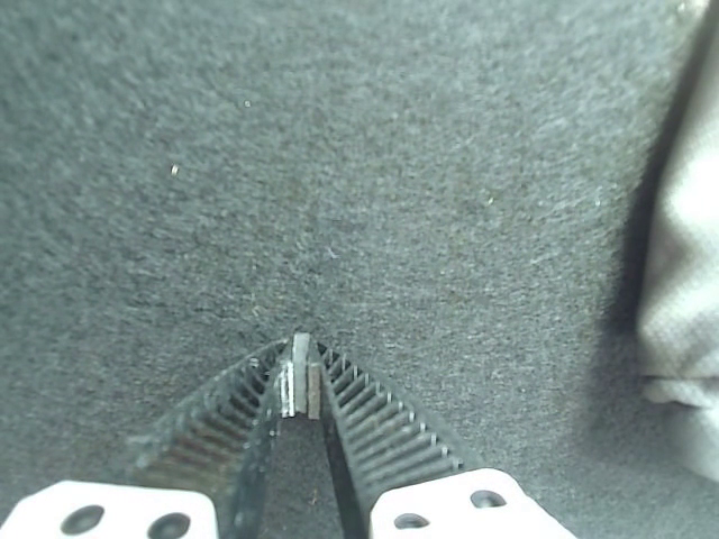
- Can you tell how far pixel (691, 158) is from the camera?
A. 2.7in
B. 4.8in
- B
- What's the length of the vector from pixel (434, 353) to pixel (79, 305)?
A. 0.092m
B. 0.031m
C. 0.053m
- A
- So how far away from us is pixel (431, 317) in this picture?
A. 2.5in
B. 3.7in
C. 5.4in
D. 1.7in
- C
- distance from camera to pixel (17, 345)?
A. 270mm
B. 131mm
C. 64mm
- B
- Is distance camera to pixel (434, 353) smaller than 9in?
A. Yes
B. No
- A
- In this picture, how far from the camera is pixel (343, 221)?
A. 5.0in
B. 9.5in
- A
